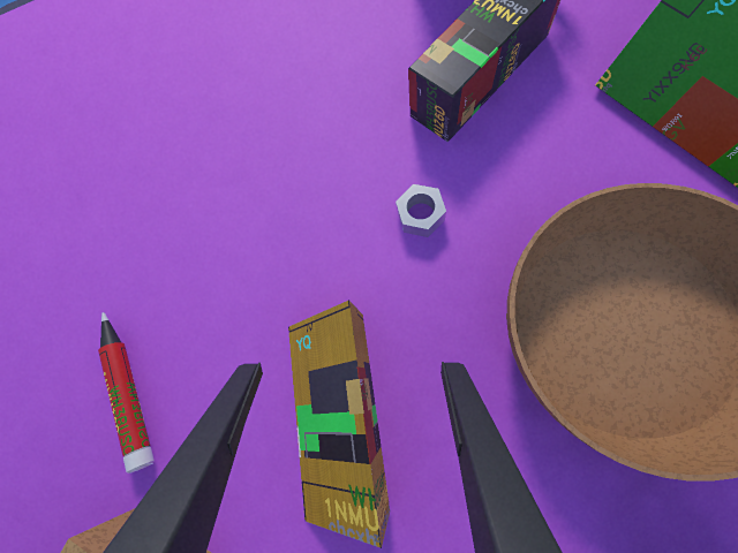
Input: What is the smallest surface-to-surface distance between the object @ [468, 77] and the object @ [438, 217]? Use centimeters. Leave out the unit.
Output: 3.9
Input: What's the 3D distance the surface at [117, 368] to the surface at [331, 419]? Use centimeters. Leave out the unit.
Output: 13.3
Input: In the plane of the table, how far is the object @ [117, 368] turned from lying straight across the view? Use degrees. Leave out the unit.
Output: 65
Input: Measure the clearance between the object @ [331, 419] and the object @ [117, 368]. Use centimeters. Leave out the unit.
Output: 8.1
